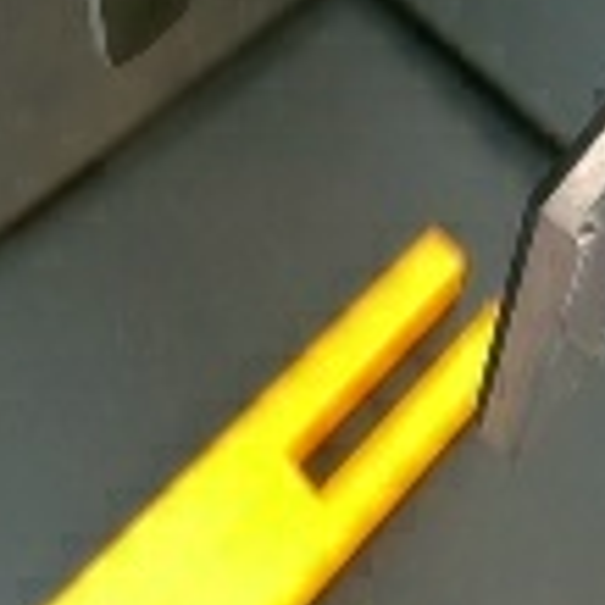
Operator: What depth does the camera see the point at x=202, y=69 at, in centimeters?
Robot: 30.2 centimeters.
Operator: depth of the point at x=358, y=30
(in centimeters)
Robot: 33.1 centimeters.
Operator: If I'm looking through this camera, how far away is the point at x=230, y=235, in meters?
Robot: 0.281 meters.
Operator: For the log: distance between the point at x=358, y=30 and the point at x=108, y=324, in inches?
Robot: 5.3 inches.
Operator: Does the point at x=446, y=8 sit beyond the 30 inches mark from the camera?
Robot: Nope.
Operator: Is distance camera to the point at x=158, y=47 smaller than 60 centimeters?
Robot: Yep.
